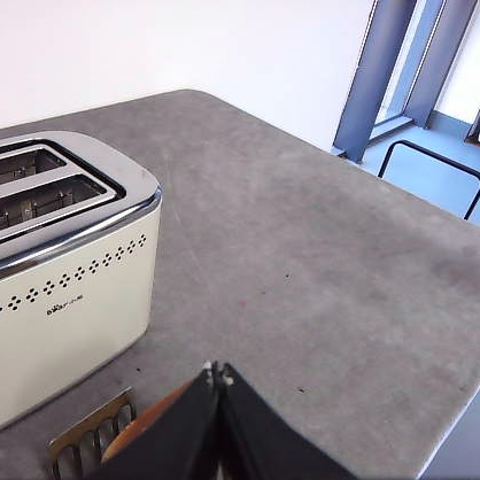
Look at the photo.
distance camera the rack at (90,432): 42.1 cm
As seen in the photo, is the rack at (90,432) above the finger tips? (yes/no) no
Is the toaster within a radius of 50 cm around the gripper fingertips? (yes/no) yes
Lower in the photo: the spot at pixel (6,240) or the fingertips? the fingertips
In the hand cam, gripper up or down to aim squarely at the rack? down
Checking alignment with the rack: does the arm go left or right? left
